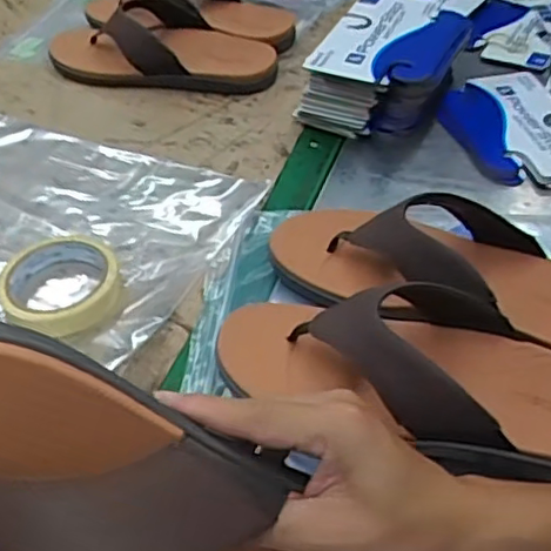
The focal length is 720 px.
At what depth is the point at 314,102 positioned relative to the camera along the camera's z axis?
0.727 meters

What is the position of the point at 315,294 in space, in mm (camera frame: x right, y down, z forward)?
(31, 14, 552)

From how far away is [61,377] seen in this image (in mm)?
254

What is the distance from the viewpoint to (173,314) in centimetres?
55.8

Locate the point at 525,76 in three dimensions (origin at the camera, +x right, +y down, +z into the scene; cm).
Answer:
(27.2, -21.6, 78.1)

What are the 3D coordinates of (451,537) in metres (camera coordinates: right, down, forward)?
(0.074, 0.110, 0.301)

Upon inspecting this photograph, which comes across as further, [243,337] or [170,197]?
[170,197]

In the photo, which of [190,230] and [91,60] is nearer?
[190,230]

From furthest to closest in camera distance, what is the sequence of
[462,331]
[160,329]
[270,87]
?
1. [270,87]
2. [160,329]
3. [462,331]

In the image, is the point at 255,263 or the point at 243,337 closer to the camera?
the point at 243,337

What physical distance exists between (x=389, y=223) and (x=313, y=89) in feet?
0.816

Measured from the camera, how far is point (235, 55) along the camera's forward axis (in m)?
0.817

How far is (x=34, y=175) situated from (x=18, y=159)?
0.130ft

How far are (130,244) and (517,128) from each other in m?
0.388

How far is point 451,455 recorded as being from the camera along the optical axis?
17.04 inches

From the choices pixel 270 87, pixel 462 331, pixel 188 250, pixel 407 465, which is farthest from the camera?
pixel 270 87

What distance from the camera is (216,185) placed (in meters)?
0.682

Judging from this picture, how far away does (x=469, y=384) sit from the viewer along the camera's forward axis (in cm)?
45.6

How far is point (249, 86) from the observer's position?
801 mm

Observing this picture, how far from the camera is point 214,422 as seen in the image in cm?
29.7

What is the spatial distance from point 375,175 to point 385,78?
9.3 cm

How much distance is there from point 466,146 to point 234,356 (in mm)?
351

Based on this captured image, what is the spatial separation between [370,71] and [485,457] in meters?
0.389
